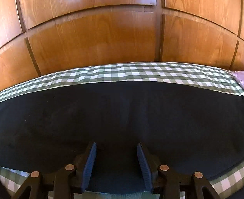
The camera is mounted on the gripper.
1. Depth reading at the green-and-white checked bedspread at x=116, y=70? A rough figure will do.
About 247 millimetres
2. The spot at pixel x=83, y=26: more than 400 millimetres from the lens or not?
Nope
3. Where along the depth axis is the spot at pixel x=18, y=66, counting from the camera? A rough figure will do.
About 278 millimetres
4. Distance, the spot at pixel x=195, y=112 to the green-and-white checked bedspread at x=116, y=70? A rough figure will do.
About 172 millimetres
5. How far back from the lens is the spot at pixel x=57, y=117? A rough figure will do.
About 147 millimetres
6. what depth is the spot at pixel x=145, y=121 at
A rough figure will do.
About 137 millimetres
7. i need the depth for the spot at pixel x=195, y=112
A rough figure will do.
About 145 millimetres
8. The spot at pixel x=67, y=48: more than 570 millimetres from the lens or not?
Nope
